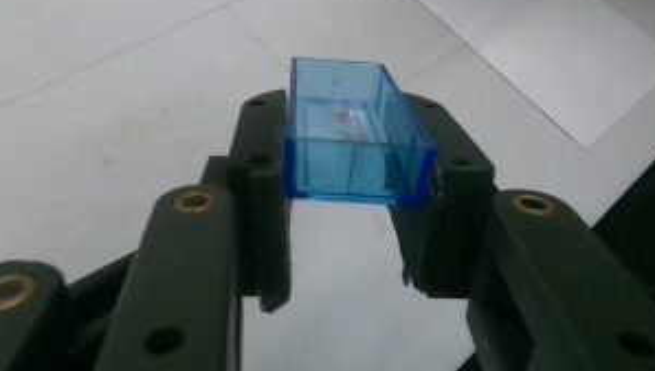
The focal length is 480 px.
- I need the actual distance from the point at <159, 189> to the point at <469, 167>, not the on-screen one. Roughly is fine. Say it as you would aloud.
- Fourteen centimetres
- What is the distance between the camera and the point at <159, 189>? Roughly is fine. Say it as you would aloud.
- Nineteen centimetres
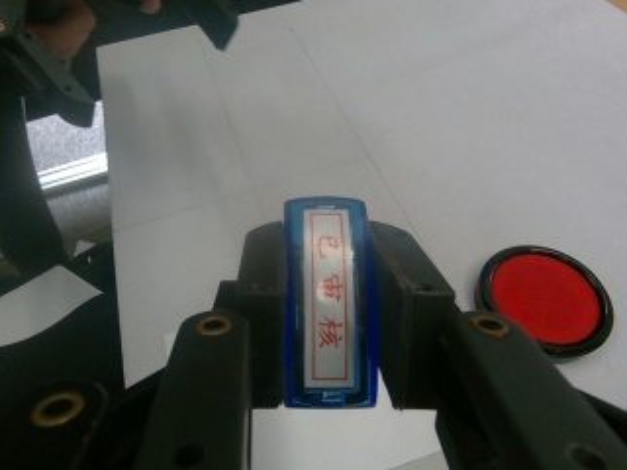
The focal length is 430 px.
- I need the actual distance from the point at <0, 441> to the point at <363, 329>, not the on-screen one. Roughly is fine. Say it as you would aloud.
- Six centimetres
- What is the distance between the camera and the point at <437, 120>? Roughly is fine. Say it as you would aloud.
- Thirty-five centimetres
